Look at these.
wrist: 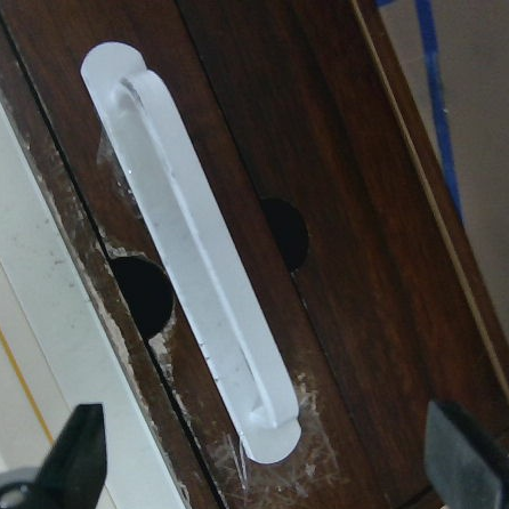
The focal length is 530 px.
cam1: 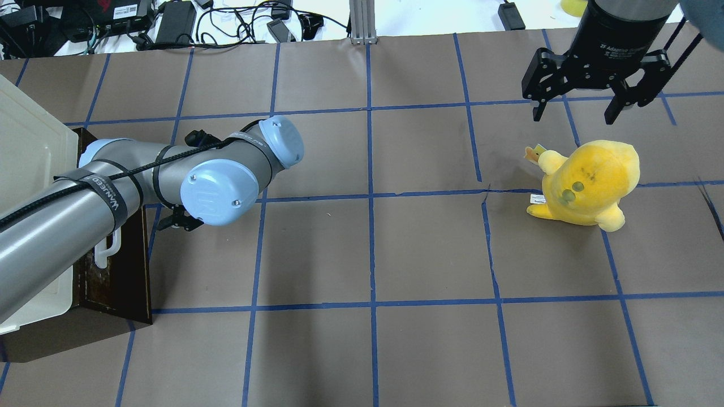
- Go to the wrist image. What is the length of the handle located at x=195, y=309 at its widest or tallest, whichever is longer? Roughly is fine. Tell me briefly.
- 21 centimeters or so.
